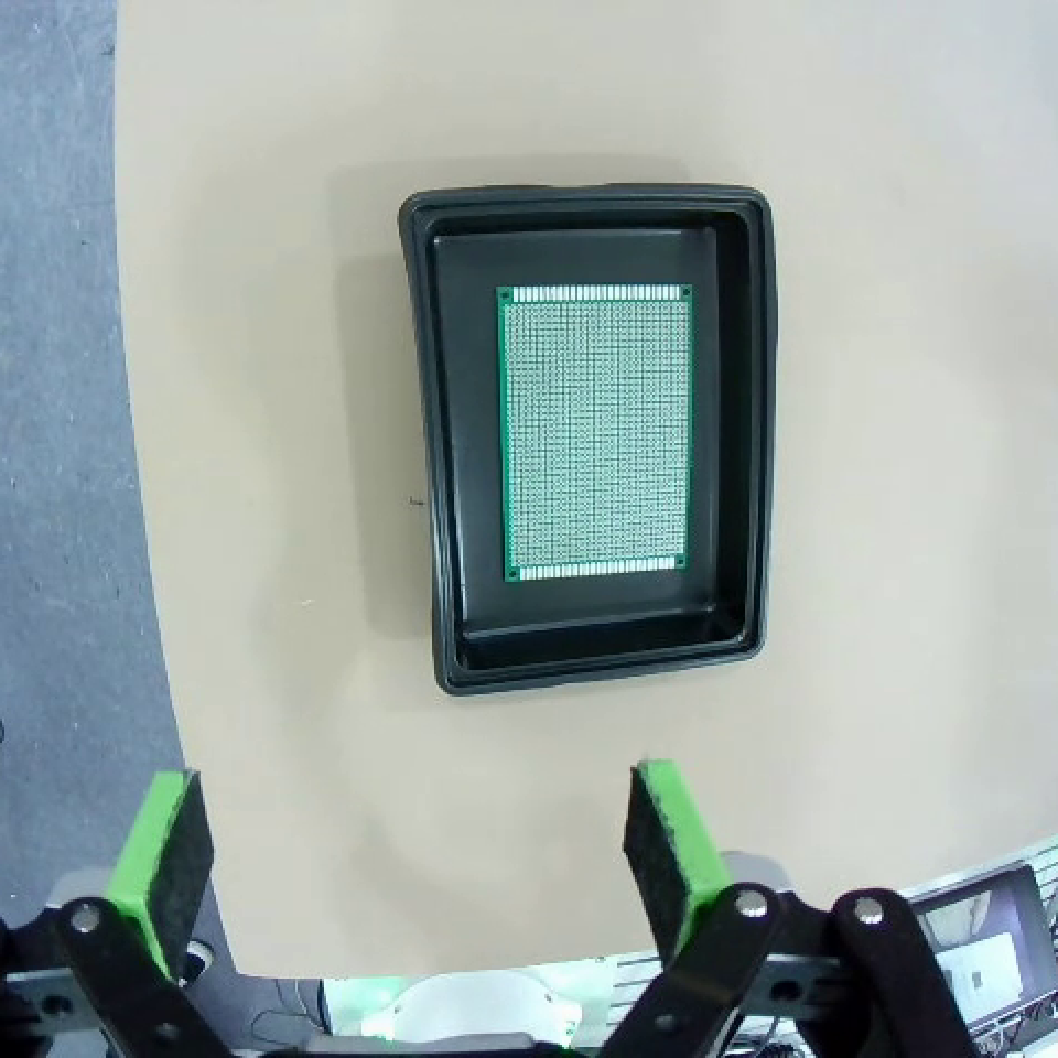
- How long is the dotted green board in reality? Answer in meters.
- 0.119 meters
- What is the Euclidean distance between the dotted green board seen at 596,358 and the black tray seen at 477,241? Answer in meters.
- 0.065 meters
